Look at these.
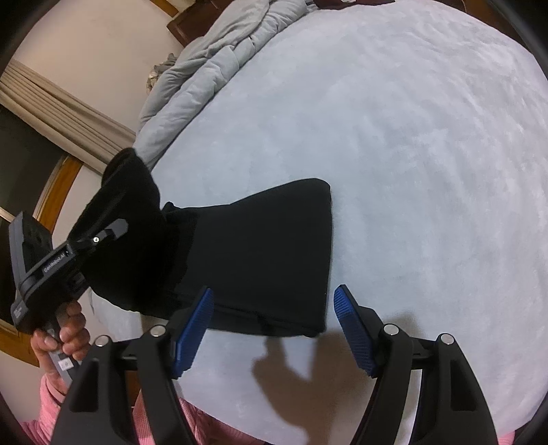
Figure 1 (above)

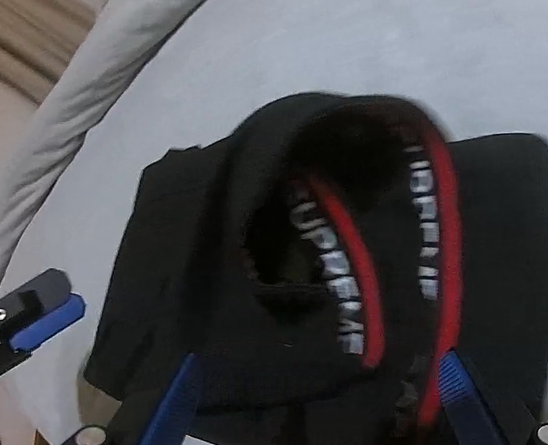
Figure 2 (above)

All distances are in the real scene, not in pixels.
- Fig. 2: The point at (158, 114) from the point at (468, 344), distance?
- 51.7cm.
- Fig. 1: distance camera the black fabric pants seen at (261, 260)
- 23.0cm.
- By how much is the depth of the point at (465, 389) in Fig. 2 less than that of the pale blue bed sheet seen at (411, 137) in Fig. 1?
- 10.8cm.
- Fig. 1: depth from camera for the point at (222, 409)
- 19.1cm.
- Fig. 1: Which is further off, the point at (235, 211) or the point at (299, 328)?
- The point at (235, 211).
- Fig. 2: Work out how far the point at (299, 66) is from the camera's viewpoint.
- 39.0cm.
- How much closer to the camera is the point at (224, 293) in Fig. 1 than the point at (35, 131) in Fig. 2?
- 44.3cm.
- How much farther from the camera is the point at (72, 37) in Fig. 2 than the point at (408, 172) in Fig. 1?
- 105.5cm.
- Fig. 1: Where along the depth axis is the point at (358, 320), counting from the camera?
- 8.3cm.
